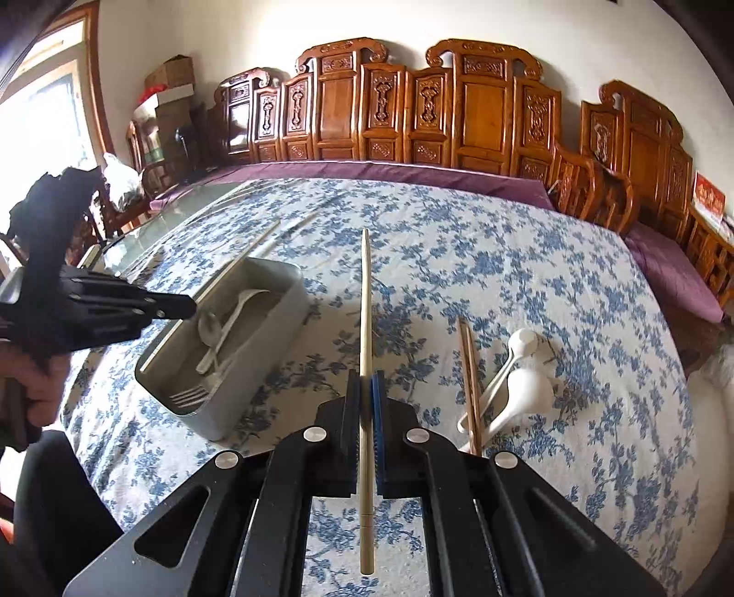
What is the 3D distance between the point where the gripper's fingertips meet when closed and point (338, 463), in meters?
0.059

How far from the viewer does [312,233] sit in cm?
47.8

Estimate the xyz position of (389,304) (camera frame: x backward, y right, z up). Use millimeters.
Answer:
(-338, 29, 6)

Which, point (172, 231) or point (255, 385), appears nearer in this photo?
point (255, 385)

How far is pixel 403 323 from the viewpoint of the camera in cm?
31.4

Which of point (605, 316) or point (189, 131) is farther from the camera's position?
point (189, 131)

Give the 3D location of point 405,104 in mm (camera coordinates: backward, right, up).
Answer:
(-1025, 182, 929)

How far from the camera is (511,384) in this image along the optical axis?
229 millimetres

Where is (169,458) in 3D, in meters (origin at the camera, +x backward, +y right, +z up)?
(-0.201, -0.195, -0.147)

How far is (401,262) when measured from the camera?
397 mm

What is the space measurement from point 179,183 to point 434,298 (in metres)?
1.815

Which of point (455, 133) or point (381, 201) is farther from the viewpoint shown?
point (455, 133)

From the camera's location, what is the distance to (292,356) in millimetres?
291

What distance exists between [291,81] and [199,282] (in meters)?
1.422

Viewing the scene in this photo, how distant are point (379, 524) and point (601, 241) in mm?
643

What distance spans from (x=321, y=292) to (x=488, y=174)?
40.70 inches

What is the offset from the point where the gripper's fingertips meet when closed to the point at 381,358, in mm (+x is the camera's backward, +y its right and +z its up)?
(-154, 15, -13)

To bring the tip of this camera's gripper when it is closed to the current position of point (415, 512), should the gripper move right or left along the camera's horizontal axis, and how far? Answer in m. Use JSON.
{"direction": "right", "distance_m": 0.037}

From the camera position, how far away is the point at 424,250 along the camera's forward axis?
417 mm

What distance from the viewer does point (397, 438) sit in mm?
81

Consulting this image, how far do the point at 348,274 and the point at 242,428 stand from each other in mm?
240

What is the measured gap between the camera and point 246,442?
0.724 feet

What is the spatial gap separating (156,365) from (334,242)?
0.323 meters

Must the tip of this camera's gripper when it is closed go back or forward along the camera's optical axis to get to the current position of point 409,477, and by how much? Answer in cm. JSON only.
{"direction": "back", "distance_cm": 6.2}

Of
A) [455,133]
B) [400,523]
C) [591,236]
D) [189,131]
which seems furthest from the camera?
[189,131]

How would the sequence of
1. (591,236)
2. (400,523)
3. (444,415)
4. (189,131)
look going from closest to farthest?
(400,523), (444,415), (591,236), (189,131)

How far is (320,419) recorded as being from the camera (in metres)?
0.089
